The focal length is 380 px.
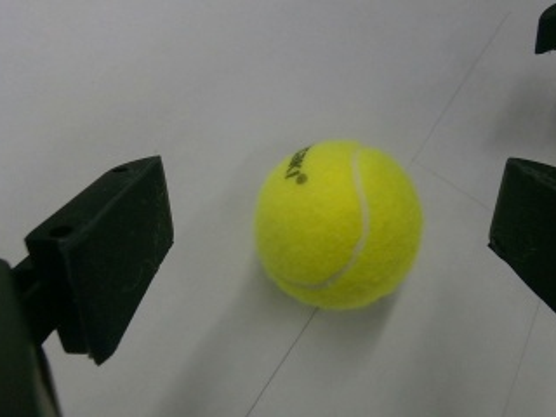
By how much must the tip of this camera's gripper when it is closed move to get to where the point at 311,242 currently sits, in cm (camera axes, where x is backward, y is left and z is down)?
(-1.7, 0.2, 1.6)

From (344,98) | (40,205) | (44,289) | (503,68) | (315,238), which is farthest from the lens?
(503,68)

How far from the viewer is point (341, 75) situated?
0.238m

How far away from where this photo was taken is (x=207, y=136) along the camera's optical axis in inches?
8.09

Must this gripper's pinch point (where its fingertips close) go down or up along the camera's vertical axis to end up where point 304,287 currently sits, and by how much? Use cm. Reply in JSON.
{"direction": "down", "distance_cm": 3.3}

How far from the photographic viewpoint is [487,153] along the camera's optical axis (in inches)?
8.77

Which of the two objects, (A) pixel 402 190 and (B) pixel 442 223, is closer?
(A) pixel 402 190

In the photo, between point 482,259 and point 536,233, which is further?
point 482,259

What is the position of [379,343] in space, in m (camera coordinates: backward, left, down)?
(-0.166, -0.046, 0.060)

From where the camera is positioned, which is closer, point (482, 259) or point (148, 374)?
point (148, 374)

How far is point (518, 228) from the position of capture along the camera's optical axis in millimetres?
81

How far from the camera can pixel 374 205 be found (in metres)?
0.123

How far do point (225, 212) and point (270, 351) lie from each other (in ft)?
0.223

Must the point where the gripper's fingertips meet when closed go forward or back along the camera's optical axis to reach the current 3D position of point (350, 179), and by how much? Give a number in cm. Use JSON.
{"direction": "forward", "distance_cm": 1.8}

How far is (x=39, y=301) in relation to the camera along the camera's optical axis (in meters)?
0.066

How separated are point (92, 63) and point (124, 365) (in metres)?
0.164

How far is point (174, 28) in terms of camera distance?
0.786 feet

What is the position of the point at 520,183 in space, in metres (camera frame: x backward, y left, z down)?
(-0.080, -0.054, -0.006)

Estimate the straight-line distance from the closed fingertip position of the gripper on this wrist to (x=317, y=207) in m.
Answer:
0.017

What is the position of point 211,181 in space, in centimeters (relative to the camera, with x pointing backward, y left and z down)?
(-19.3, 3.3, -1.4)

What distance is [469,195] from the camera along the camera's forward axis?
0.680 feet

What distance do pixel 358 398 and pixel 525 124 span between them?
0.207m

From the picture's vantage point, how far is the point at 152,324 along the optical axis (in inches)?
6.31

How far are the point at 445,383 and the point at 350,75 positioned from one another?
0.183 metres

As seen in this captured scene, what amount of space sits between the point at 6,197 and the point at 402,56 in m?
0.243

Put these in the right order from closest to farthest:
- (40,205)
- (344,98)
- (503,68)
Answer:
(40,205) → (344,98) → (503,68)

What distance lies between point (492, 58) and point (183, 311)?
27.2 centimetres
